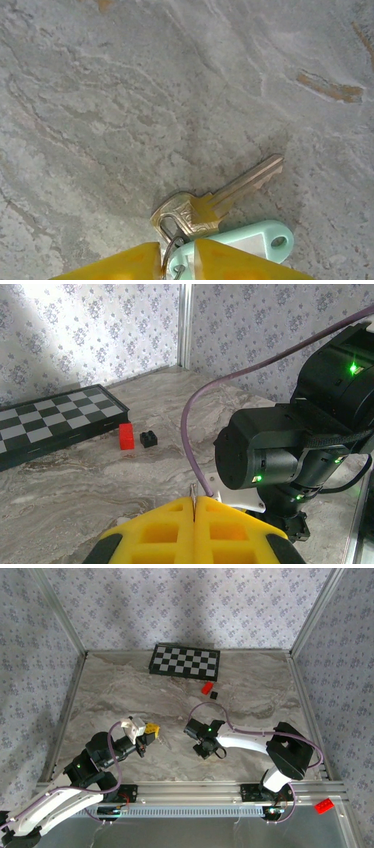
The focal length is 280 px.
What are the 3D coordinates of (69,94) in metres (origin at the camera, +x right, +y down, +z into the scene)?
(-0.038, -0.015, 0.091)

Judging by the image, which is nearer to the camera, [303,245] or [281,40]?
[281,40]

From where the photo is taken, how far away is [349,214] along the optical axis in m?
0.110

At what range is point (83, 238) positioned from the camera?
0.345 ft

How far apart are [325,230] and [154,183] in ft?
0.228

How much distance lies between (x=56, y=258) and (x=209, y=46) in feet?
0.318

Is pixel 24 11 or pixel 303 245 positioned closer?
pixel 24 11

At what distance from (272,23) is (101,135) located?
6.6 cm

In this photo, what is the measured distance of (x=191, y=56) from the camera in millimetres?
90

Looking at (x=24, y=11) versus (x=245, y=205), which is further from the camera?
(x=245, y=205)

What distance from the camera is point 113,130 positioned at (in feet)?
0.311

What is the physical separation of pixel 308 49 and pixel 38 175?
0.329 ft

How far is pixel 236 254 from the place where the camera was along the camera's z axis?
0.258ft

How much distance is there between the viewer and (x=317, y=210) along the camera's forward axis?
0.109 m

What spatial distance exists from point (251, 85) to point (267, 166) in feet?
0.096

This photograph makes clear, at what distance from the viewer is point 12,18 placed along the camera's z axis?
0.274ft

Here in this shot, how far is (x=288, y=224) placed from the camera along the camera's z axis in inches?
4.31

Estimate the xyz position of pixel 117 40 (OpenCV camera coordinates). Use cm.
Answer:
(-2.2, -3.1, 8.7)

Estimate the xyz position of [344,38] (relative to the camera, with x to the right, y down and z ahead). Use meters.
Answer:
(0.050, -0.033, 0.092)

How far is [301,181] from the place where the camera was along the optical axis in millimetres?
105

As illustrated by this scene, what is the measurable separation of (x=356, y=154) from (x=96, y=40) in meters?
0.097
